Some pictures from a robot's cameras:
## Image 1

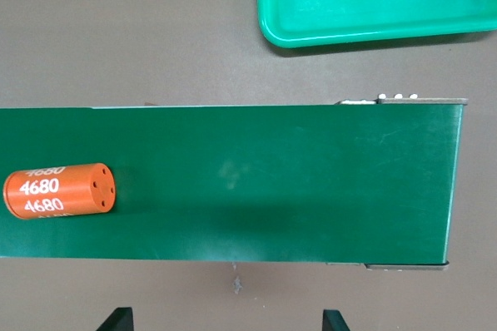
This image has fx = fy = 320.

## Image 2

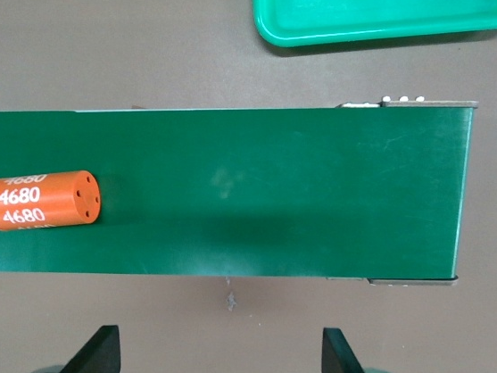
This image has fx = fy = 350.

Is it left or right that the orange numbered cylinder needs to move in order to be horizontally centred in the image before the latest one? right
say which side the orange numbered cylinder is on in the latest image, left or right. left
